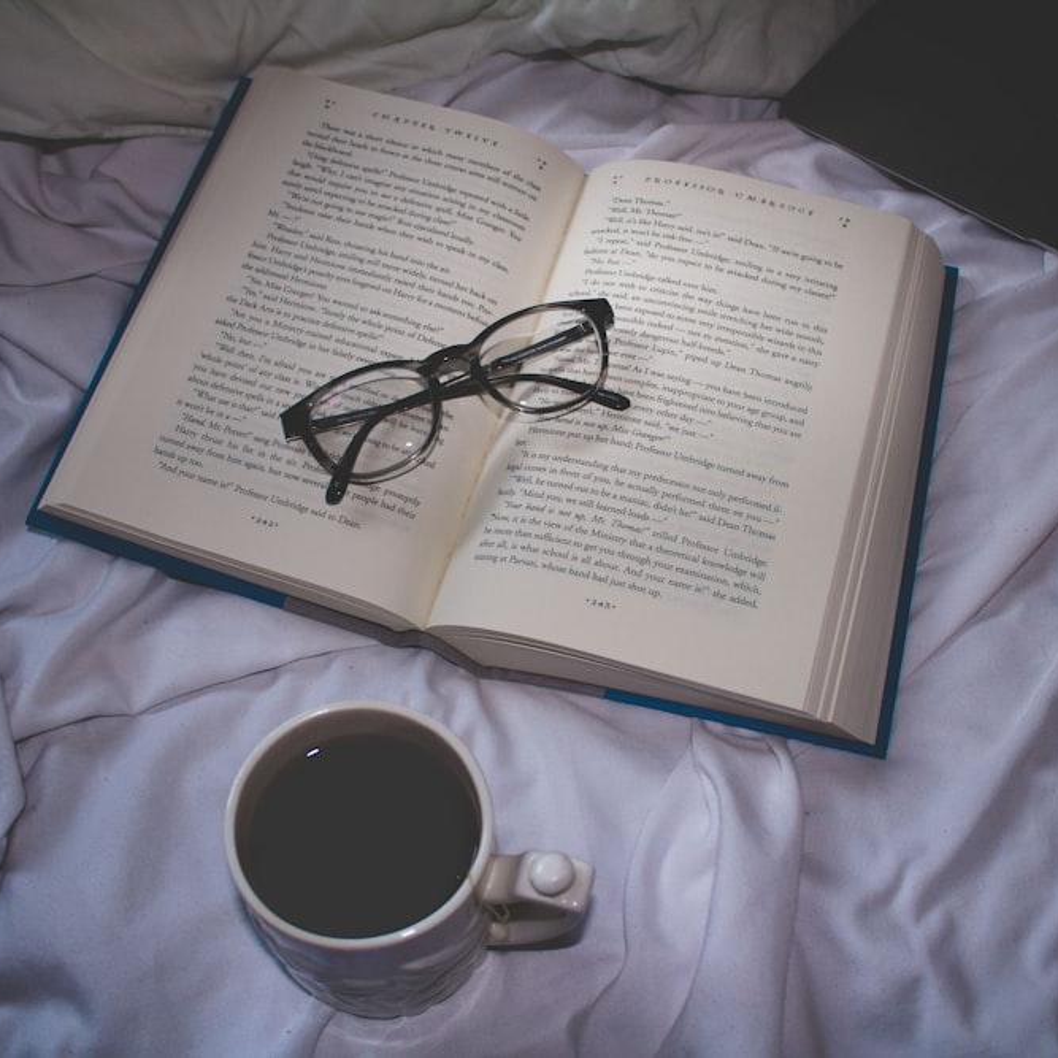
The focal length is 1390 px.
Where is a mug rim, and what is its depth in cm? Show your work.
Location: (400, 931)
Endpoints: (229, 865), (489, 798)
Apparent size = sqrt((489 - 229)^2 + (865 - 798)^2) = 268 px
Actual size: about 8.0 cm
Distance from the camera = focal length * actual size / apparent size = 1390 * 8.0 / 268 = 41.5 cm
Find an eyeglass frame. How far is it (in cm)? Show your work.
Location: (446, 391)
Endpoints: (284, 438), (605, 340)
Apparent size = sqrt((605 - 284)^2 + (438 - 340)^2) = 336 px
Actual size: about 13.4 cm
Distance from the camera = focal length * actual size / apparent size = 1390 * 13.4 / 336 = 55.4 cm
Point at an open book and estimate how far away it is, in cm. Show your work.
Location: (513, 502)
Endpoints: (126, 318), (912, 502)
Apparent size = sqrt((912 - 126)^2 + (502 - 318)^2) = 807 px
Actual size: about 32.4 cm
Distance from the camera = focal length * actual size / apparent size = 1390 * 32.4 / 807 = 55.8 cm
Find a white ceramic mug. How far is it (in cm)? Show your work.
Location: (379, 862)
Endpoints: (240, 773), (551, 941)
Apparent size = sqrt((551 - 240)^2 + (941 - 773)^2) = 353 px
Actual size: about 11.2 cm
Distance from the camera = focal length * actual size / apparent size = 1390 * 11.2 / 353 = 44.1 cm
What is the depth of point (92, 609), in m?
0.544
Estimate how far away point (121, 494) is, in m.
0.539
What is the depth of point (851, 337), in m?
0.571
